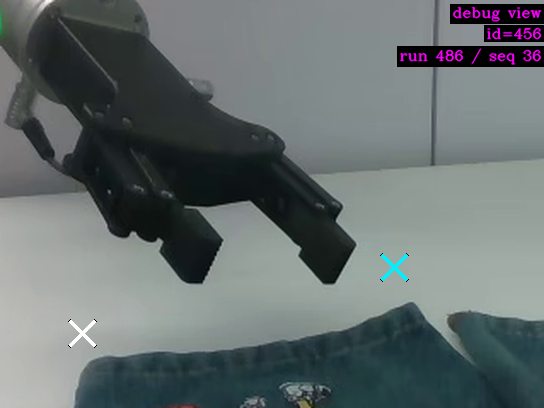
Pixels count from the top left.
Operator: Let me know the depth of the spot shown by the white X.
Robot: 22.6 inches or so.
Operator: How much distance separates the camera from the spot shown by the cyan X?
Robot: Depth: 25.2 inches.
